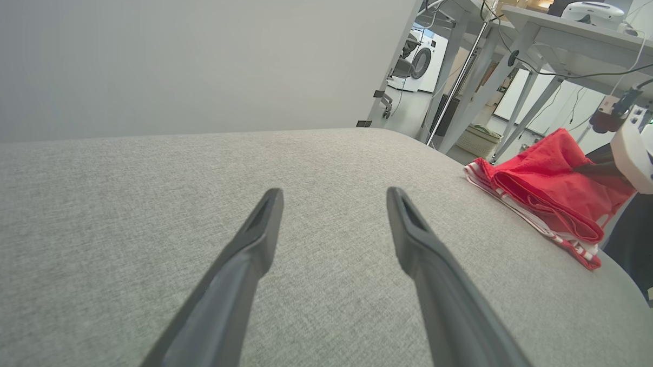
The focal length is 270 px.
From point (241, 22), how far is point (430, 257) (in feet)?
1.677

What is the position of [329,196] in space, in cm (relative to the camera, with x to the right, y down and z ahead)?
(0.3, 1.2, 24.9)

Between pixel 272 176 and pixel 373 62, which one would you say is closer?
pixel 272 176

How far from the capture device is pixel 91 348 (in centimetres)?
9.4

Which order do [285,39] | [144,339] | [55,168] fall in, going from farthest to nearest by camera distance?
[285,39]
[55,168]
[144,339]

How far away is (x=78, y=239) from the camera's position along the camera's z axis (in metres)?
0.128

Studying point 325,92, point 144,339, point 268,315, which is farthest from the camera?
point 325,92

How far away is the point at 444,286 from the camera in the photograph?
6.5 cm

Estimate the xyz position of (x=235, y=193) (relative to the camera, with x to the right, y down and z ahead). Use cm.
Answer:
(-7.1, 0.7, 20.6)

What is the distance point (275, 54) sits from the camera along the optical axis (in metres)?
0.518

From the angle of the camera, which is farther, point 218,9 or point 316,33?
point 316,33

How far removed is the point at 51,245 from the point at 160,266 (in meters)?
0.052

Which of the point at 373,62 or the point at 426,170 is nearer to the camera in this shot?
the point at 426,170

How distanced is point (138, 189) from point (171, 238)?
53mm

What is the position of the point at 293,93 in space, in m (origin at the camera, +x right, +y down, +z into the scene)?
(-0.076, -0.207, 0.602)

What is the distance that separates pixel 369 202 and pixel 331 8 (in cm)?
47.4

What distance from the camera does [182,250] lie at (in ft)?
0.473

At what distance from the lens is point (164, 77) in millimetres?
420

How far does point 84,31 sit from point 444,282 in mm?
496

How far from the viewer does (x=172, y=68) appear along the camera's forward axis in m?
0.421

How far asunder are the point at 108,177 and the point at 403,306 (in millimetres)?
213

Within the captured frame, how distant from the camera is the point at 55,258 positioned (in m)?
0.116

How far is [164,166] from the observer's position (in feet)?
0.680
